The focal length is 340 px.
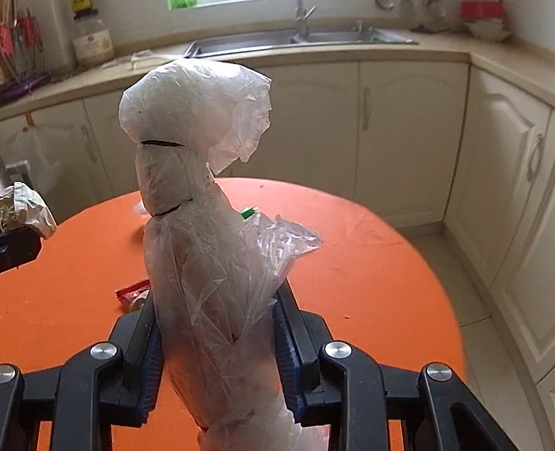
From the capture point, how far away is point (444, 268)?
4.178 ft

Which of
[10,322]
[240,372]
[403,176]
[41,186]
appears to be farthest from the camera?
[403,176]

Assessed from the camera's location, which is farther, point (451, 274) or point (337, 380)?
point (451, 274)

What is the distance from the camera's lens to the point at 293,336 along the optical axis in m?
0.089

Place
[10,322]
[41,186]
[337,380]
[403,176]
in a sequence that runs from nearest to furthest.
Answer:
[337,380], [10,322], [41,186], [403,176]

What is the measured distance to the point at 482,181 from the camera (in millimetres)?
1062

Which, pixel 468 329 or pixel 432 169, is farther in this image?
pixel 432 169

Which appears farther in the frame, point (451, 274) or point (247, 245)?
point (451, 274)

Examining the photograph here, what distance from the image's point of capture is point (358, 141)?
1.095m

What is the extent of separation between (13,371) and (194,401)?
0.194 feet

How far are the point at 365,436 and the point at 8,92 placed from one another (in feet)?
4.587

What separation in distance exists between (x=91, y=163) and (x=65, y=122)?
0.563 ft

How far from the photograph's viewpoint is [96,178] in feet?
3.537

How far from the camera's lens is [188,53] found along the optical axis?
1.033 meters

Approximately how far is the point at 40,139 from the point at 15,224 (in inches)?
41.77

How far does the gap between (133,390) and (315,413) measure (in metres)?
0.042

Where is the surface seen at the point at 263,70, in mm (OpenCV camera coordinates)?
(-28, -445, 921)

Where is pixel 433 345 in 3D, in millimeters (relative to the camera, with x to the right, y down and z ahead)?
(150, 113, 287)

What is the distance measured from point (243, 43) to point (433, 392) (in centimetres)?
123.5

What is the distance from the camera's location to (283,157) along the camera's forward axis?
1102 millimetres

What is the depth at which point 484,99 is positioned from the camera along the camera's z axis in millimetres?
941

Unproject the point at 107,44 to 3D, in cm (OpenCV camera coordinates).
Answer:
(-69.4, -76.4, 117.4)

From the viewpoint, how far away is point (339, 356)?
0.081 m
